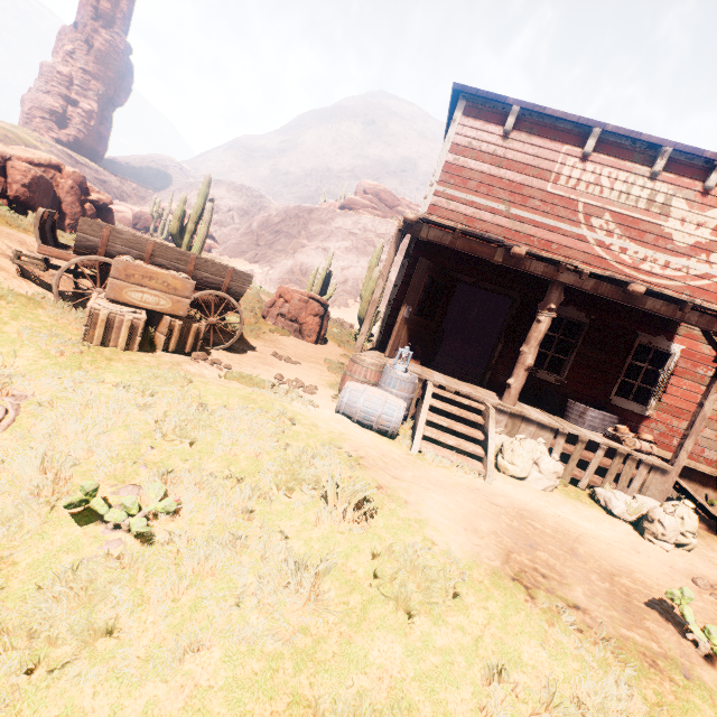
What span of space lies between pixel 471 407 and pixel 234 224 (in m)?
63.5

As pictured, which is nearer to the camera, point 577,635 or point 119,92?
point 577,635

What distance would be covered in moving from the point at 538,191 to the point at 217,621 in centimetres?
942

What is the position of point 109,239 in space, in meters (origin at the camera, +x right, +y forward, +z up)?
(-4.00, 5.75, 1.91)

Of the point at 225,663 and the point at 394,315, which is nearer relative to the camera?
the point at 225,663

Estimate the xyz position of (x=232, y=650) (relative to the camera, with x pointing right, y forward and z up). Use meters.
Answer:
(-0.78, 2.23, -1.81)

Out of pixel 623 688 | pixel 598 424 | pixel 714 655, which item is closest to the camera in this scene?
pixel 623 688

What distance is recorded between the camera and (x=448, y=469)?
5195 mm

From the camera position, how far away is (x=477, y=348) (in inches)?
640

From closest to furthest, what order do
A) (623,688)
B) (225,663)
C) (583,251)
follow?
(225,663) < (623,688) < (583,251)

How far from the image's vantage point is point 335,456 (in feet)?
13.9

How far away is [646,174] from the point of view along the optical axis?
7758 mm

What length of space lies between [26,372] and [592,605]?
6175mm

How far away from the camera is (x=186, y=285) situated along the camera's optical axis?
5512mm

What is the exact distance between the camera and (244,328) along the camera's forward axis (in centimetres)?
947

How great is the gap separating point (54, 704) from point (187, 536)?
3.28 ft

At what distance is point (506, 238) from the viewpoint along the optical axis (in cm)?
830

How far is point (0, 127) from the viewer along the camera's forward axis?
124ft

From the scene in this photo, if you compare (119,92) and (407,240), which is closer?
(407,240)

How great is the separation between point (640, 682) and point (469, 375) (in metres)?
7.79

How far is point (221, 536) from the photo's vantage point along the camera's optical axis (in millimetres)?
2885

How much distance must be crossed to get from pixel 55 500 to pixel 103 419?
2.93ft

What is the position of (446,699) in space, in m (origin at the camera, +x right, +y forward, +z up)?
(0.55, 2.26, -2.15)
